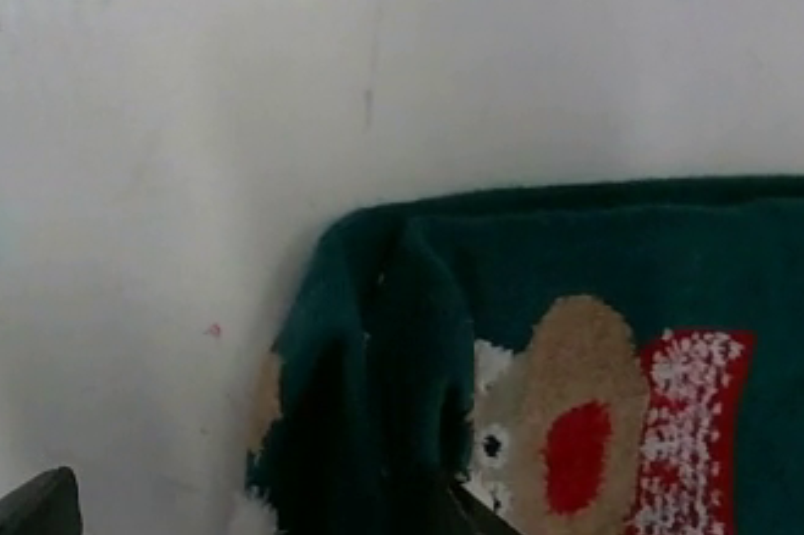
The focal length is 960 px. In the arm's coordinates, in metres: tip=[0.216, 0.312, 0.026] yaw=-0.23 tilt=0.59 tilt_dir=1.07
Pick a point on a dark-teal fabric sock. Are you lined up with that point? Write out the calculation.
Dark-teal fabric sock: at (744, 396)
Going straight down, the gripper lands at: (235, 468)
Error right in the image ≈ 0.091 m
Error up in the image ≈ 0.007 m
Image right, in the arm's axes = (cos(yaw), sin(yaw)) = (cos(-0.23), sin(-0.23)) = (0.974, -0.228)
Image up, in the arm's axes = (-sin(yaw), cos(yaw)) = (0.228, 0.974)
Move = error right × image right + error up × image up = 0.091 × (0.974, -0.228) + 0.007 × (0.228, 0.974) = (0.090, -0.014) m
New position = tip + move = (0.216, 0.312) + (0.090, -0.014) = (0.306, 0.298) m
Length of the move = √(0.090² + (-0.014)²) = 0.091 m
Lined up (within 0.02 m)? 0.091 ≥ 0.02, so no
